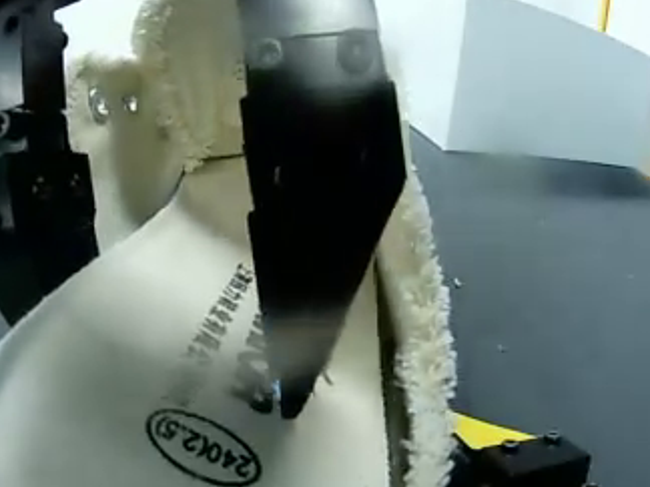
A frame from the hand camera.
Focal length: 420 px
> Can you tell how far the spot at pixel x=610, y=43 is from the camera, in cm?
31.4 centimetres
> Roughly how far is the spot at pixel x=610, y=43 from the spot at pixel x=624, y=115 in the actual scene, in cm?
9.1 centimetres
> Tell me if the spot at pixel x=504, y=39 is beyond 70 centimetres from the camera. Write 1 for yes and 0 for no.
0
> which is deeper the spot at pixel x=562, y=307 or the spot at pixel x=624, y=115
the spot at pixel x=624, y=115
